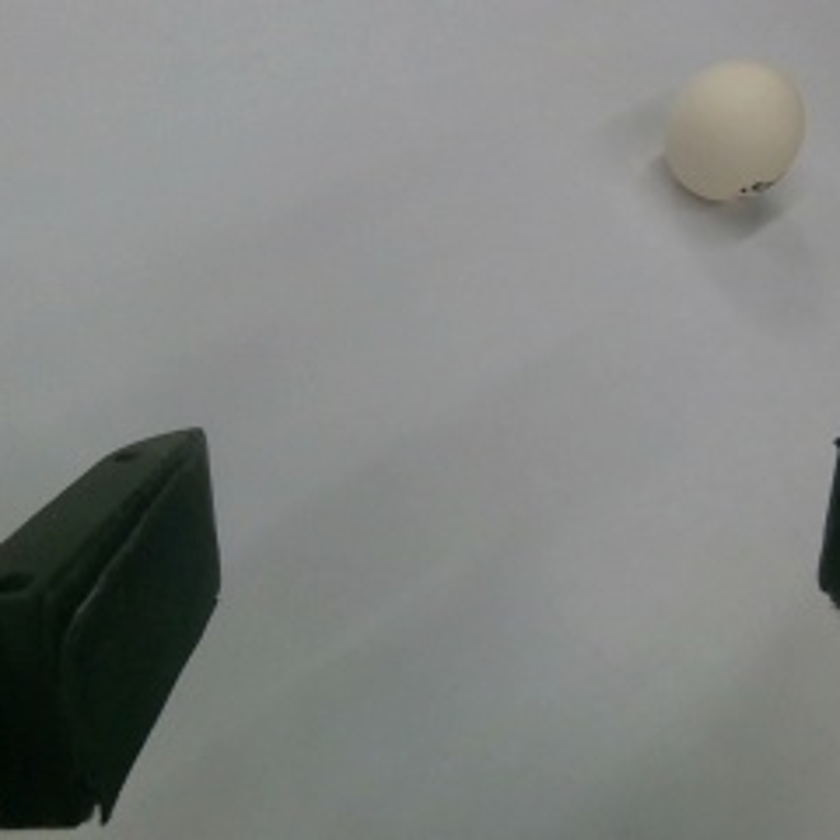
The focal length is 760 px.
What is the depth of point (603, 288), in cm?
22.1
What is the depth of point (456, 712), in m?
0.163
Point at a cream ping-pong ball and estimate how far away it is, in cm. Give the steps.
Position in the image: (736, 131)
Endpoints: (670, 131), (803, 131)
Apparent span = 803 − 670 = 133 px
Actual span ≈ 3.7 cm
Depth = focal length × actual span ÷ apparent span = 760 × 3.7 ÷ 133 = 21.1 cm
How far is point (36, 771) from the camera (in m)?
0.066
